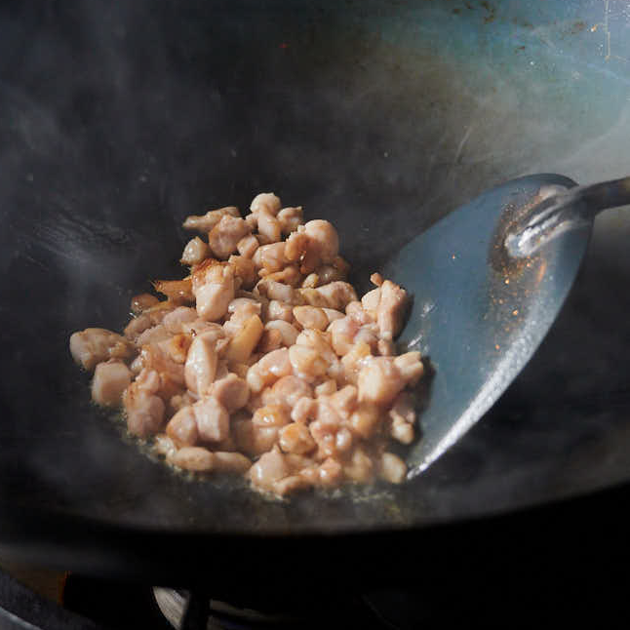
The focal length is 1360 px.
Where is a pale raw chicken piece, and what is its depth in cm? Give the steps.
Position in the image: (98, 346)
Opposite edges: (69, 347), (133, 346)
Span in the image = √((133 - 69)² + (347 - 346)²) = 64 px
True span ≈ 2.2 cm
Depth = focal length · true span / span in the image = 1360 · 2.2 / 64 = 46.8 cm
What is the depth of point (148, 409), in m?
0.455
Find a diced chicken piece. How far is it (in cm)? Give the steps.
Position in the image: (201, 364)
Opposite edges: (196, 394), (205, 334)
Span in the image = √((205 - 196)² + (394 - 334)²) = 61 px
True span ≈ 2.1 cm
Depth = focal length · true span / span in the image = 1360 · 2.1 / 61 = 46.8 cm
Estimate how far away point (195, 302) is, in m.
0.509
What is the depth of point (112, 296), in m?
0.510
